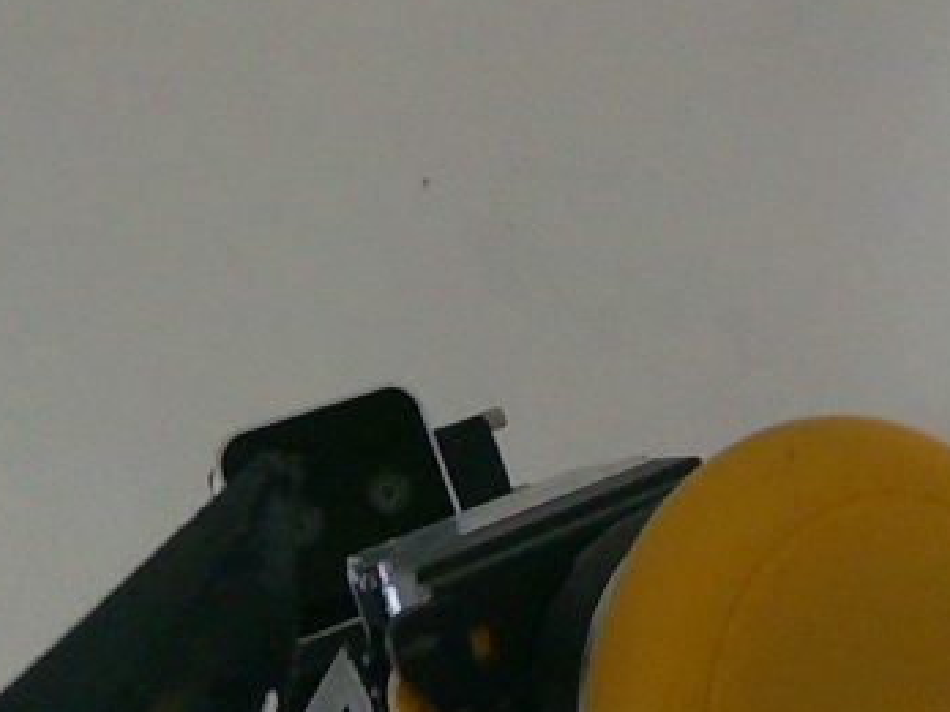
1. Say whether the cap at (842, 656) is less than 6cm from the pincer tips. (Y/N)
Y
